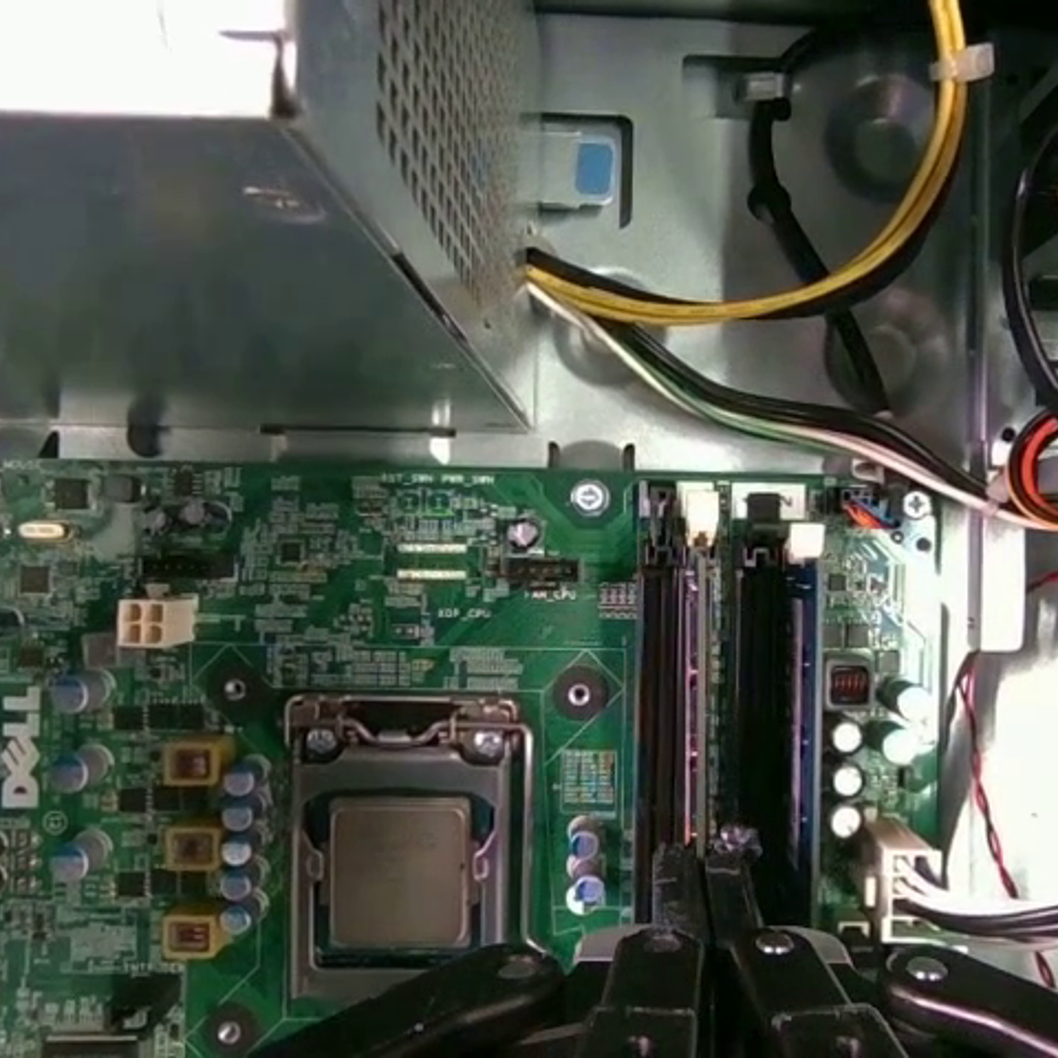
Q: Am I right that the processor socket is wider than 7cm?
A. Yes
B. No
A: B. No
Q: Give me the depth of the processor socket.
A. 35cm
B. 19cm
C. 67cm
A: B. 19cm
